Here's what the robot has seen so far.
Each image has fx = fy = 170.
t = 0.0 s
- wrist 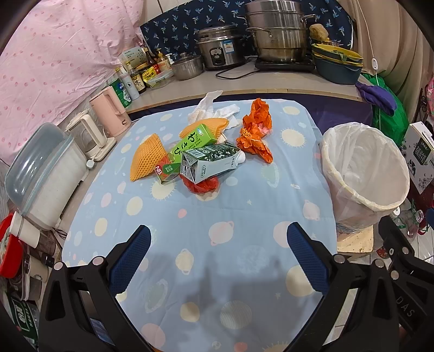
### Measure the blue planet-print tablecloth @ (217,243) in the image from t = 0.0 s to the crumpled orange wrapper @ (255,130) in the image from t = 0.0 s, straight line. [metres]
Somewhere around 0.263 m.

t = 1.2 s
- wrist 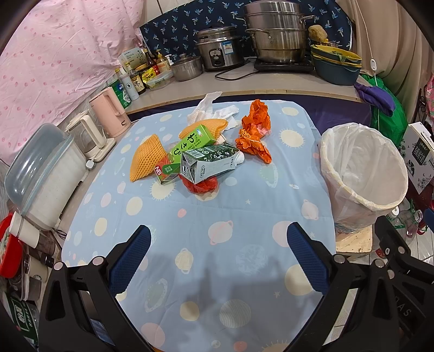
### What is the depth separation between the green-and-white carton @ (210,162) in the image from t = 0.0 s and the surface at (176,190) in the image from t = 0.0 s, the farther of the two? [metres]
Roughly 0.074 m farther from the camera.

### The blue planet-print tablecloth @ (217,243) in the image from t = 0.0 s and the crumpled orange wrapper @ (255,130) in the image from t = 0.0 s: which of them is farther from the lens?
Probably the crumpled orange wrapper.

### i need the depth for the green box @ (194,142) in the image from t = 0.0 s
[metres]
Maybe 0.311 m.

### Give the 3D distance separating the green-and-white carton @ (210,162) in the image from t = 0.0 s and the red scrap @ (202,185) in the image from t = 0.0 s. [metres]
Around 0.052 m, point to point.

